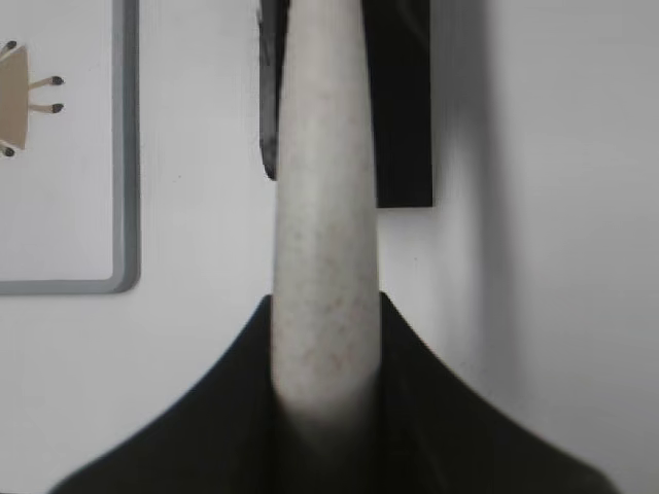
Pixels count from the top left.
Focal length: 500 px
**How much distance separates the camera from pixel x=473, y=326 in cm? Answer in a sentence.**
Looking through the camera, pixel x=473, y=326 is about 25.0 cm away.

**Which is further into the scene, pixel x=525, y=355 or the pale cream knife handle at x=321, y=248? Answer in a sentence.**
Of the two, pixel x=525, y=355 and the pale cream knife handle at x=321, y=248, the farther is pixel x=525, y=355.

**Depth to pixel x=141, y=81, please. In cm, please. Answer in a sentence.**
Pixel x=141, y=81 lies at roughly 28.6 cm from the camera.

